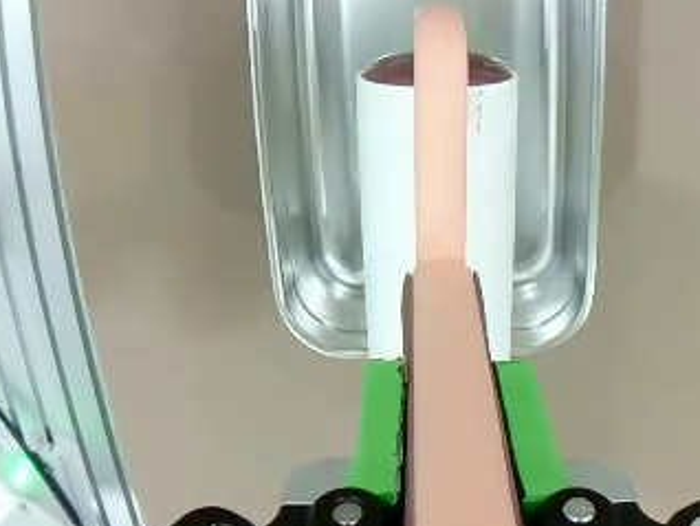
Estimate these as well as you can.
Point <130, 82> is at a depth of 0.35 meters.
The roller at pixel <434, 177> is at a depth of 0.18 meters.
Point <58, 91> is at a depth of 0.36 meters.
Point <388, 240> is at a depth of 0.21 meters.
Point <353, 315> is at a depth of 0.34 meters.
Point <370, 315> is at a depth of 0.22 meters.
